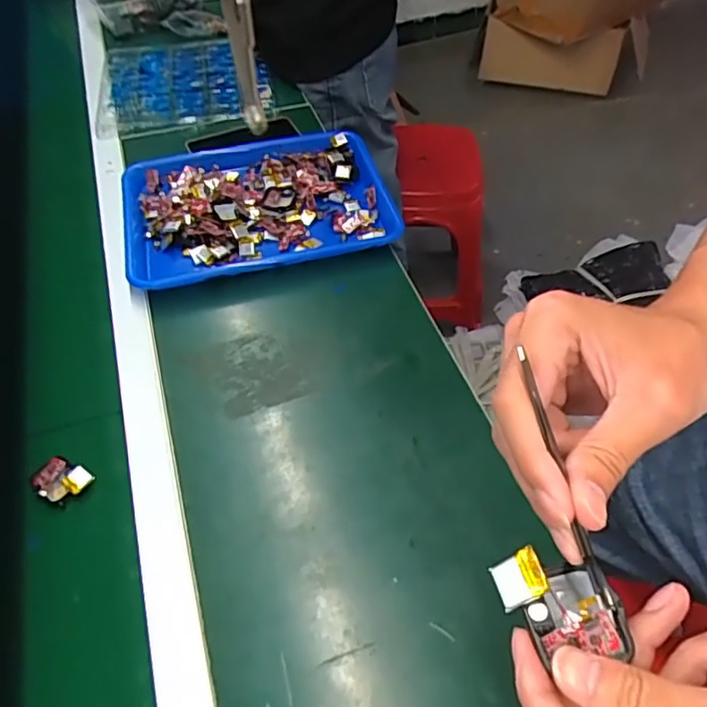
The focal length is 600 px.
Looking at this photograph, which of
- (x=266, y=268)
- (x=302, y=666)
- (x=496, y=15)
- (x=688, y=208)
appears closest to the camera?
(x=302, y=666)

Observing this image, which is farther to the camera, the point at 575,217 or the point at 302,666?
the point at 575,217

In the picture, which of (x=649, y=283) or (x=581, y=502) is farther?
(x=649, y=283)

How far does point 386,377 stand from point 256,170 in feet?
1.220

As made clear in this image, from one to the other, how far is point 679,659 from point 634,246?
0.982 metres

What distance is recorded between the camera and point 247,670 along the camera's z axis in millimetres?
451

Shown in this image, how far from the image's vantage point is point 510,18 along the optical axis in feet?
6.822

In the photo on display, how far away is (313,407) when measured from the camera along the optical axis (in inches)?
23.50

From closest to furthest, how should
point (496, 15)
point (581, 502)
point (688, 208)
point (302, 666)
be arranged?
point (581, 502) → point (302, 666) → point (688, 208) → point (496, 15)

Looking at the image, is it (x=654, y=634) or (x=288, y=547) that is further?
(x=288, y=547)

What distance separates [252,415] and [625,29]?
83.70 inches

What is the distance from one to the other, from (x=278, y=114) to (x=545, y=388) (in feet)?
2.699

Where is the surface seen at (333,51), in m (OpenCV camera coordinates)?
(-0.032, -0.487, 0.967)

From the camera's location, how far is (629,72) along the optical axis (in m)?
2.125

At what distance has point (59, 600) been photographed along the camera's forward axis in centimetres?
49.0

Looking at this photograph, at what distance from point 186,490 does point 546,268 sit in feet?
4.708

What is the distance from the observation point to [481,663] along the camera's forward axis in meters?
0.446

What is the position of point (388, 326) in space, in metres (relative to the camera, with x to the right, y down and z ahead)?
(0.039, -0.030, 0.659)

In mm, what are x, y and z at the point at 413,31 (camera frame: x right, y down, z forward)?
(247, -1317, 2452)

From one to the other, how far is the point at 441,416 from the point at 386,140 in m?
0.677

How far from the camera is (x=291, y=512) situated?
528 mm

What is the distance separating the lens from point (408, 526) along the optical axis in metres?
0.515

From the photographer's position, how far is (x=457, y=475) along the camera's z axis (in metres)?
0.534
